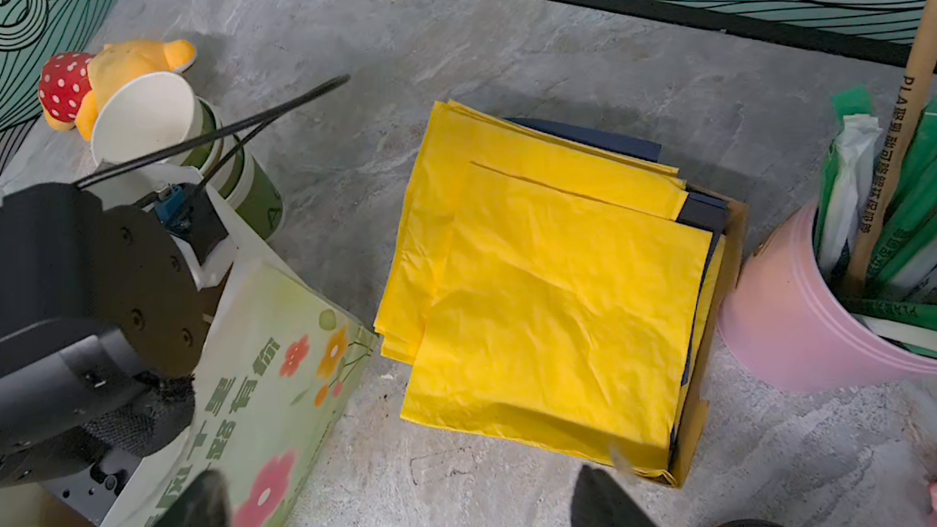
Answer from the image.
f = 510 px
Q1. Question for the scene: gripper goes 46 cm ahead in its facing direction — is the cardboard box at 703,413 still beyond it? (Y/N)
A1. N

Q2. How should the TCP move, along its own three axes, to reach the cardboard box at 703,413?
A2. Right 21.7 cm, then down 19.4 cm, then forward 19.5 cm

